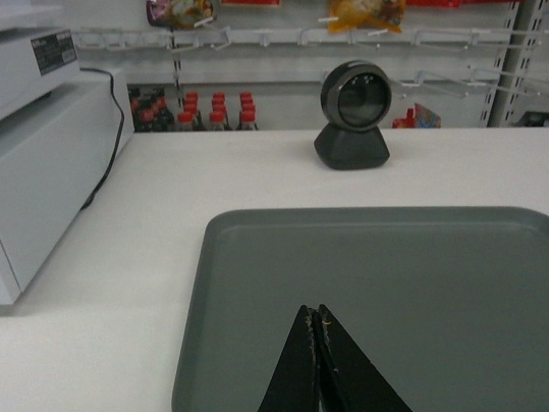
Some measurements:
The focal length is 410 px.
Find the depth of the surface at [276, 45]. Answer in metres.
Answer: Roughly 1.108 m.
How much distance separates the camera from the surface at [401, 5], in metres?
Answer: Roughly 1.034 m.
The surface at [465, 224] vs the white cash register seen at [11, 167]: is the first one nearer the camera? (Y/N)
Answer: N.
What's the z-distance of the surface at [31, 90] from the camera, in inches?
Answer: Roughly 14.9 in.
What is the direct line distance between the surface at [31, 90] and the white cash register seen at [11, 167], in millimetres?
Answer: Roughly 101 mm.
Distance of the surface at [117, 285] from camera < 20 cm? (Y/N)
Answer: N.
